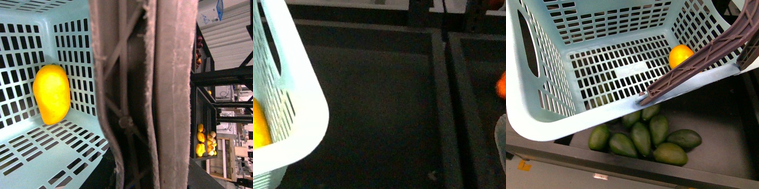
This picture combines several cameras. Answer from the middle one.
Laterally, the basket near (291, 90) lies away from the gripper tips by 50mm left.
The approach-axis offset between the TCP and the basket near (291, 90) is 121mm.
